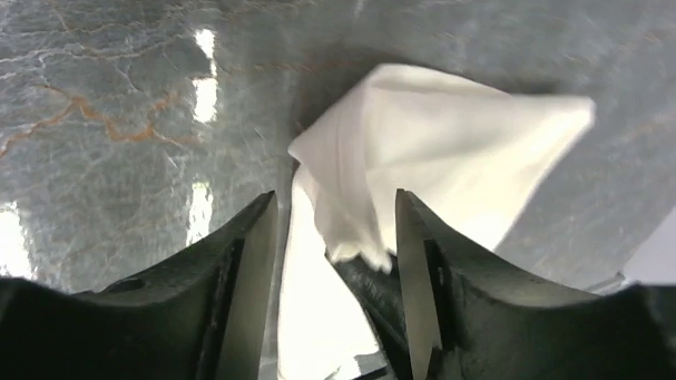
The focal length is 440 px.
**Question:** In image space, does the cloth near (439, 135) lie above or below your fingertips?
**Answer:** above

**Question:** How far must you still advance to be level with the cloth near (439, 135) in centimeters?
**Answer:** 6.8

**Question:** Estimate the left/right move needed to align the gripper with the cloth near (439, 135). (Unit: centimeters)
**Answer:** right by 5.3

